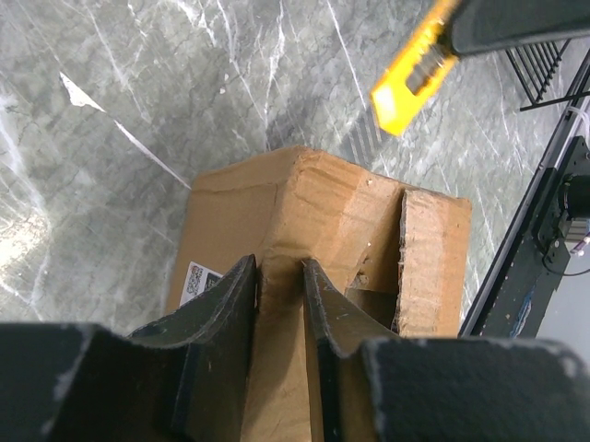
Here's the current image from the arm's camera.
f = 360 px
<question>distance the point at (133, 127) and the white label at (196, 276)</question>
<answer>10.7cm</answer>
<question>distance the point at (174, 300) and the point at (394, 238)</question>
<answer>13.9cm</answer>
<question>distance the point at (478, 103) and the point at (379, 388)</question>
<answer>46.7cm</answer>
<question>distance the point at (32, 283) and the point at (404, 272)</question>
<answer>20.3cm</answer>
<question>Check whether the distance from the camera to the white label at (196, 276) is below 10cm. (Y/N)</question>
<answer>N</answer>
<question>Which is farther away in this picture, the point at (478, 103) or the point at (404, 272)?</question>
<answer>the point at (478, 103)</answer>
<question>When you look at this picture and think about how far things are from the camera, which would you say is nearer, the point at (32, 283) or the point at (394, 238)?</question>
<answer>the point at (394, 238)</answer>
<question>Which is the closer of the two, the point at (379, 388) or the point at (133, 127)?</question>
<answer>the point at (379, 388)</answer>
